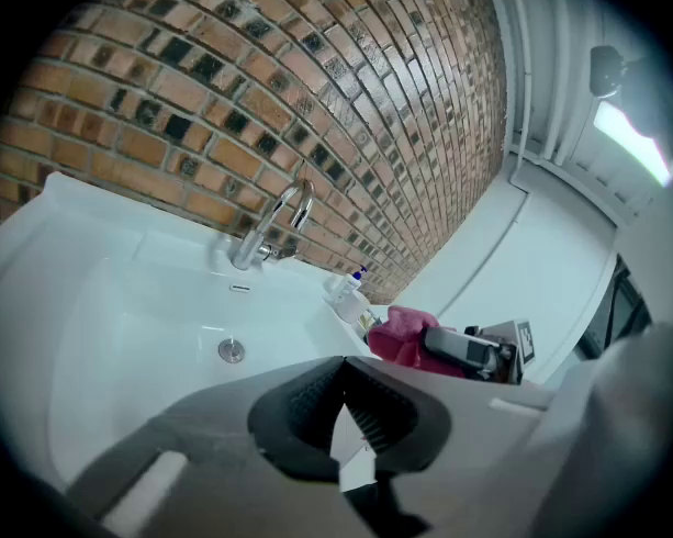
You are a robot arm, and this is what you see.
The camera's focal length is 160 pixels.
distance camera to the spot at pixel [293, 318] ... 50.0cm
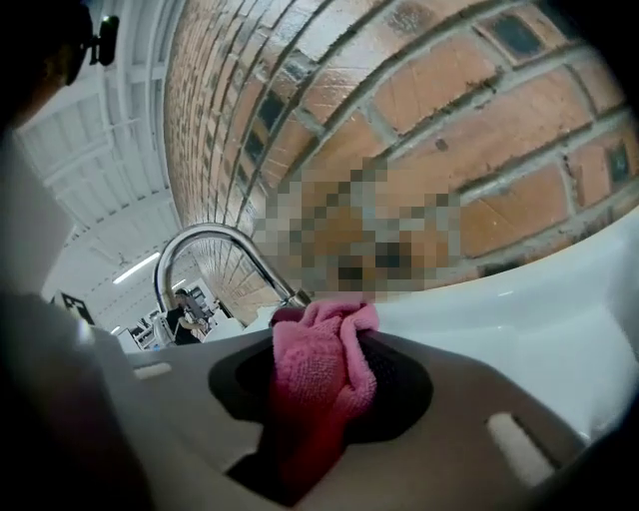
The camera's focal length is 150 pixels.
distance camera to the spot at pixel [277, 119] ... 15.0cm
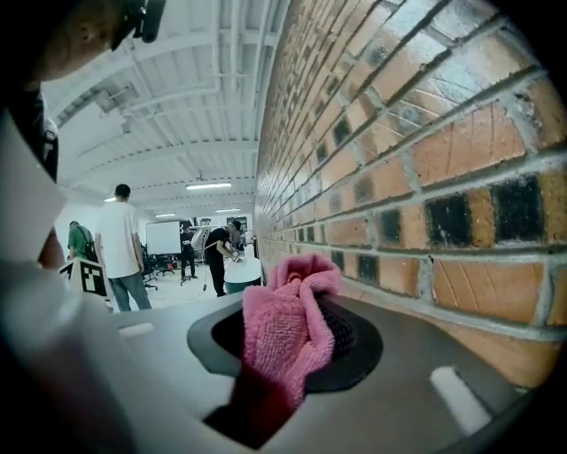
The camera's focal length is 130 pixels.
distance camera to the spot at pixel [303, 293] ... 7.8cm
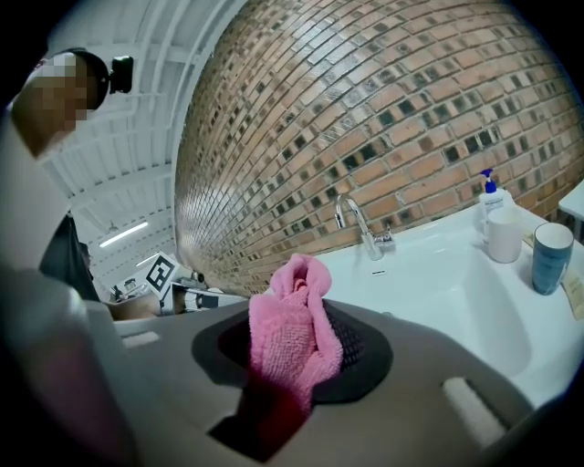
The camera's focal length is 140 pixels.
distance camera to the spot at pixel [203, 137] ... 83.0cm
